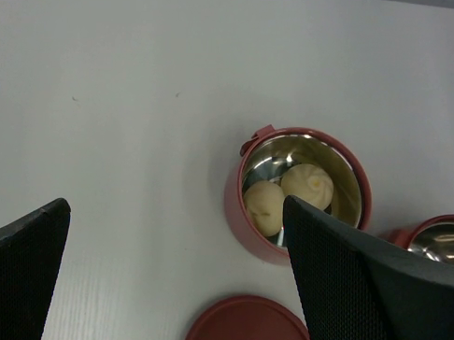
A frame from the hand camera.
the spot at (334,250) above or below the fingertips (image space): Below.
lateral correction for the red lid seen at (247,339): Right.
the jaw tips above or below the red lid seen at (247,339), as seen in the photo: Above.
